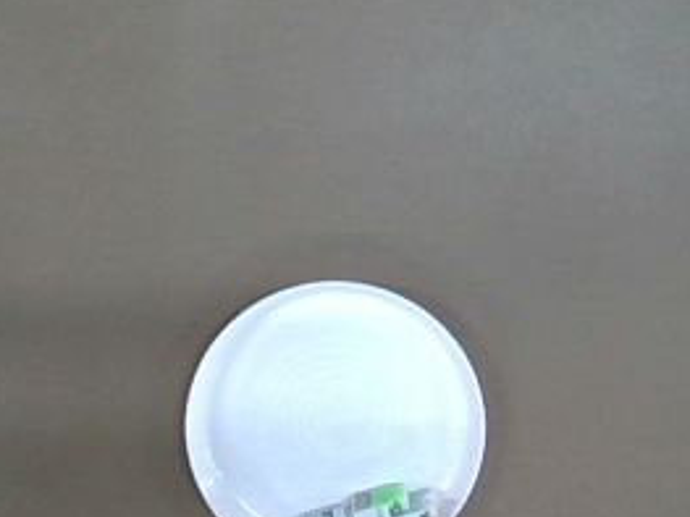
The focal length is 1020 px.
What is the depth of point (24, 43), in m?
0.62
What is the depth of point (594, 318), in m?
0.63
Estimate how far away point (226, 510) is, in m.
0.63
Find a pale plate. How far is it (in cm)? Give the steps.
Pixel: (310, 384)
Endpoints: (184, 429), (486, 429)
Apparent size = 486 - 184 = 302 px
Physical size ≈ 18.7 cm
Depth = focal length * physical size / apparent size = 1020 * 18.7 / 302 = 63.2 cm
